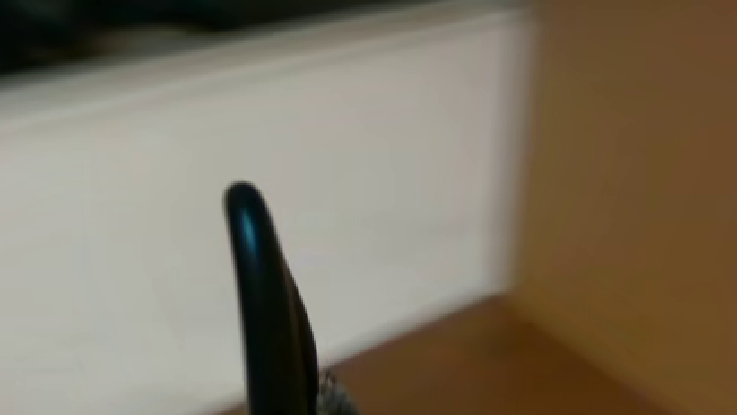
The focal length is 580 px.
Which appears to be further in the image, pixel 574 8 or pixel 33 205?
pixel 574 8

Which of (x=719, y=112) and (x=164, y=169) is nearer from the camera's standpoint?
(x=164, y=169)

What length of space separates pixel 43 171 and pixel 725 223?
0.579 m

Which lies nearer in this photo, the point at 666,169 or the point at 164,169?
the point at 164,169

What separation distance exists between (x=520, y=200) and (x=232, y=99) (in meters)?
0.390

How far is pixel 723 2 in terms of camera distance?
513mm

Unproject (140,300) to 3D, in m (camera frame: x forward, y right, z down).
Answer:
(0.515, -0.211, 0.086)

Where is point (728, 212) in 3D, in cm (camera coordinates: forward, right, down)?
(54.4, 30.9, 0.6)

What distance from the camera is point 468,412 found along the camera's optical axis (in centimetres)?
62.7

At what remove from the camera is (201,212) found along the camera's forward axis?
1.721ft

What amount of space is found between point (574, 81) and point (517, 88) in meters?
0.076

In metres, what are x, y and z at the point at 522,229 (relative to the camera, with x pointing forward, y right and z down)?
(0.747, 0.187, 0.028)

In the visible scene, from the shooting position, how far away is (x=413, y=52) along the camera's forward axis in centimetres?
61.0

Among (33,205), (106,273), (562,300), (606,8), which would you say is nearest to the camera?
(33,205)

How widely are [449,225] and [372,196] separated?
13.1 centimetres

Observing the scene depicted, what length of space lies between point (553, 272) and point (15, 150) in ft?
1.934

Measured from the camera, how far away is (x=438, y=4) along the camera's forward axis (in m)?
0.624

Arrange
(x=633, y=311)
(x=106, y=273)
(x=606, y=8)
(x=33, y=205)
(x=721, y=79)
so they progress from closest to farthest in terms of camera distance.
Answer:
1. (x=33, y=205)
2. (x=106, y=273)
3. (x=721, y=79)
4. (x=606, y=8)
5. (x=633, y=311)

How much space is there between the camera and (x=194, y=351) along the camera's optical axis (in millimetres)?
565

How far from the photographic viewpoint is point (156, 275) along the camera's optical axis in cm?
51.7

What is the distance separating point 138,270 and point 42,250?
8.5 cm

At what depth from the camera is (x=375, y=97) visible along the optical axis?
60.2 cm

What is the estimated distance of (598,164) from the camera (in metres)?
0.641
